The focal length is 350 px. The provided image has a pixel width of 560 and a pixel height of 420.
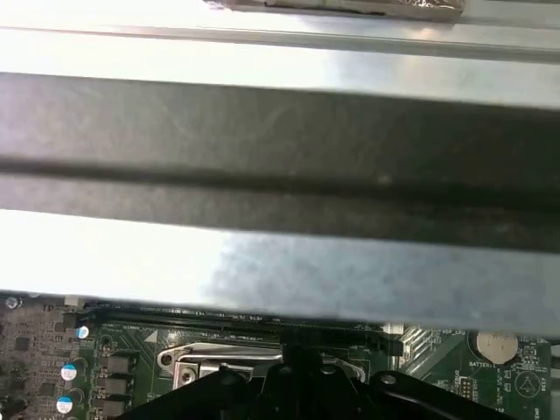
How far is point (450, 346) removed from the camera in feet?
0.568

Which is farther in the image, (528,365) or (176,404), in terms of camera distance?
(528,365)

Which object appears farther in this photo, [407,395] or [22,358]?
[22,358]

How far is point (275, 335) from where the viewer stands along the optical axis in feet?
0.574

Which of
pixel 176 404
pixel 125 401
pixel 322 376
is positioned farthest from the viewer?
pixel 125 401

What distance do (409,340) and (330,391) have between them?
58mm

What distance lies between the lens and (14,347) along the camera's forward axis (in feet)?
0.578

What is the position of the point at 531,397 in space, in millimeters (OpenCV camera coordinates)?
(125, 91, 170)

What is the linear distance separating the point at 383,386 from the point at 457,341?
5.6cm

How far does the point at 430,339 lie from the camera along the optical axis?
0.173m

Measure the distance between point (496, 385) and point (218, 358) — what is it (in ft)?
0.458

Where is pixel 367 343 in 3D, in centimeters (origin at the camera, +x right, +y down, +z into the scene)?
(4.3, 6.4, 17.0)

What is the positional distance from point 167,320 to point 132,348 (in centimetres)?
2.4

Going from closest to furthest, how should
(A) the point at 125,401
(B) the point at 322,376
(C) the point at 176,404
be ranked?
(C) the point at 176,404 < (B) the point at 322,376 < (A) the point at 125,401

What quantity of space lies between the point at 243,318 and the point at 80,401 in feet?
0.302

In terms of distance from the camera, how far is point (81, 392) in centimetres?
17.3

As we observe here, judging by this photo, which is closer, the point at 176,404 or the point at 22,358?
the point at 176,404

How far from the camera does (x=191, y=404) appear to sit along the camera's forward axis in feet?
0.404

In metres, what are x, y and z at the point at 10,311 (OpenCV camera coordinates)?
(-0.141, 0.051, 0.179)

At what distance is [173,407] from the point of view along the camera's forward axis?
0.393ft

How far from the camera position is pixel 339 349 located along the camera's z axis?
0.561 ft

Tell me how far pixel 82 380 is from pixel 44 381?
0.020 meters

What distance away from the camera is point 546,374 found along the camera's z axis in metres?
0.171
